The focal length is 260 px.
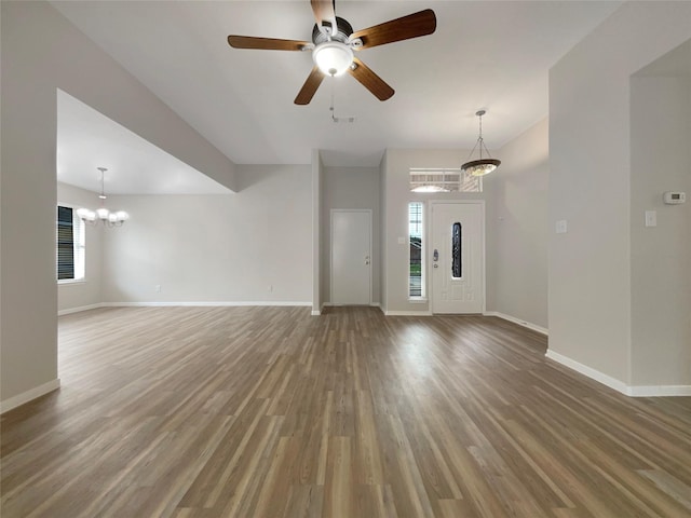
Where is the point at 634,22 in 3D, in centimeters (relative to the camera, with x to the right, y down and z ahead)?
(227, -186, 207)

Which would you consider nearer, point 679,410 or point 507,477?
point 507,477

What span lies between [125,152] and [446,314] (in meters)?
5.84

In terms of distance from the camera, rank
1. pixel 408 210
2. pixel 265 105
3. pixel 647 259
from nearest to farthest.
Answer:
pixel 647 259
pixel 265 105
pixel 408 210

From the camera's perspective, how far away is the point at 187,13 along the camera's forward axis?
2.24 meters

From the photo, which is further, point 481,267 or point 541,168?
point 481,267

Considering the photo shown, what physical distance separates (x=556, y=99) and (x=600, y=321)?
2.29m

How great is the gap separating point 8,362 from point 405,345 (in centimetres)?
347

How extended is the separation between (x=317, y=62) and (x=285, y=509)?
284 centimetres

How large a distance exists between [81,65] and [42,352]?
2.54 metres

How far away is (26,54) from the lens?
6.49 feet

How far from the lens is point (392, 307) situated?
508 cm

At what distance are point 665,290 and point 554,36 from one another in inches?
96.1

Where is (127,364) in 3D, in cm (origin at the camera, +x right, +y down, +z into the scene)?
(-228, 110, 276)

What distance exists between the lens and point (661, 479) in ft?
4.24

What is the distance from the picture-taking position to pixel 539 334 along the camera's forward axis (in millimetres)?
3822

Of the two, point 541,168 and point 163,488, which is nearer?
point 163,488

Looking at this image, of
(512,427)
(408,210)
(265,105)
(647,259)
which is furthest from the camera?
(408,210)

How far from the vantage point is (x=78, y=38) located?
2.37 m

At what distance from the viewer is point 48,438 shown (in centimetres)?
160

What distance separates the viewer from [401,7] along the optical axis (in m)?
2.18

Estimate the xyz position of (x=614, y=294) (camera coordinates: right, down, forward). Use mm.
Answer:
(2273, 296, 2227)

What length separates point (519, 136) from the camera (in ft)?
14.7
